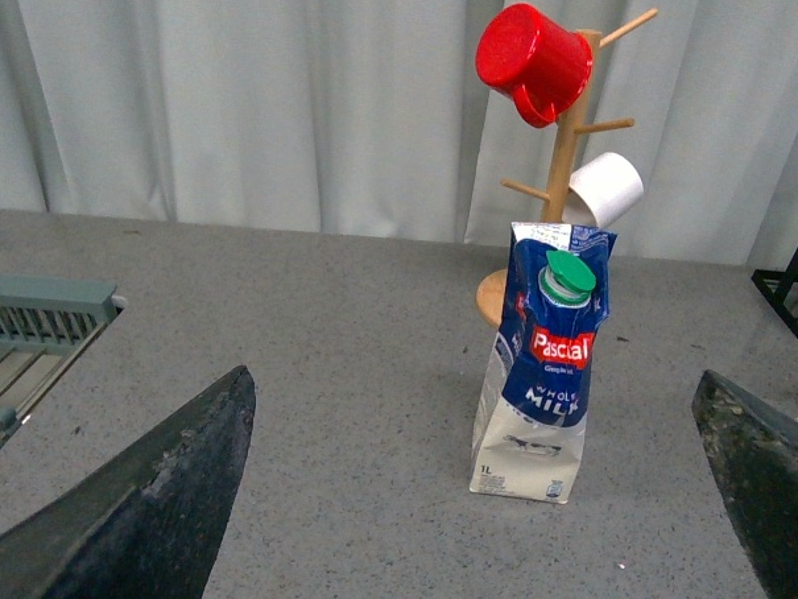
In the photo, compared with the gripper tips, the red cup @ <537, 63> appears higher.
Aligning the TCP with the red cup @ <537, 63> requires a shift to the right.
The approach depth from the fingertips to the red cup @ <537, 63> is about 35 cm.
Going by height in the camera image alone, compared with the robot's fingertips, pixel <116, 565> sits lower.
